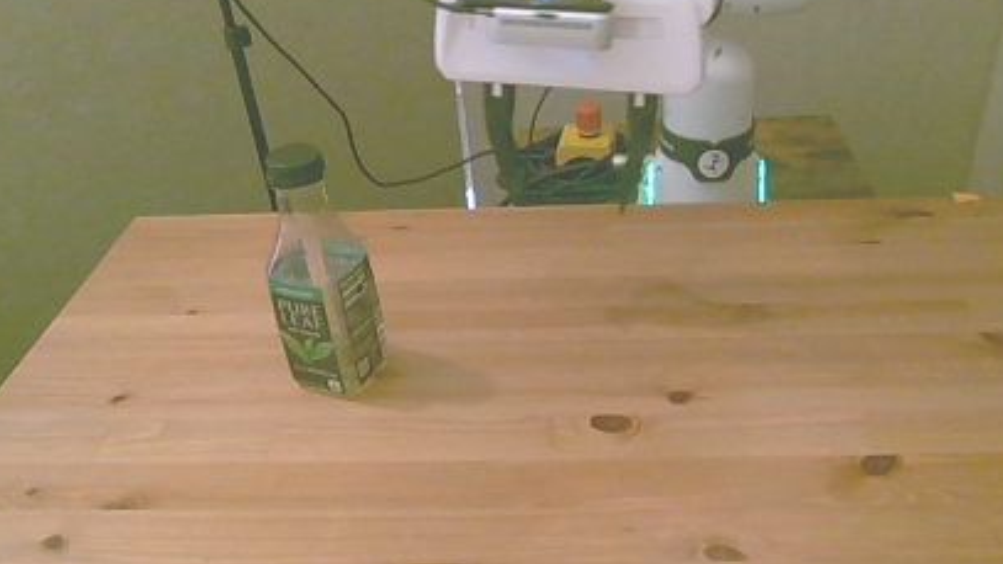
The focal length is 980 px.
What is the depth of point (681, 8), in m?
0.67
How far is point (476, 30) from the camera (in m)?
0.71
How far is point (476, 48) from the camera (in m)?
0.72
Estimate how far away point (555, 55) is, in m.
0.71
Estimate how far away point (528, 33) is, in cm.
70.4
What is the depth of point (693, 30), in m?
0.68
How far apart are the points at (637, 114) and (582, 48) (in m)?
0.06
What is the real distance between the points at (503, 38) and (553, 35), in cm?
3.7
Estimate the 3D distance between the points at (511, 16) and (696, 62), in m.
0.14
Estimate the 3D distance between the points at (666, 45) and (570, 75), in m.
0.07
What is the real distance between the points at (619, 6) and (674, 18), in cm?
3.9
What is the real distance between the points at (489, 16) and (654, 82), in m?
0.13
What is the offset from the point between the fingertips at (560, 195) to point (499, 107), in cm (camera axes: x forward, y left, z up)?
-3.2, 4.7, 6.5
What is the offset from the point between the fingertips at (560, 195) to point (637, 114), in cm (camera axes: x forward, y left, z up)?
-5.5, -5.6, 5.5
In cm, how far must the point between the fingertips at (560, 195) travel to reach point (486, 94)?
9.8
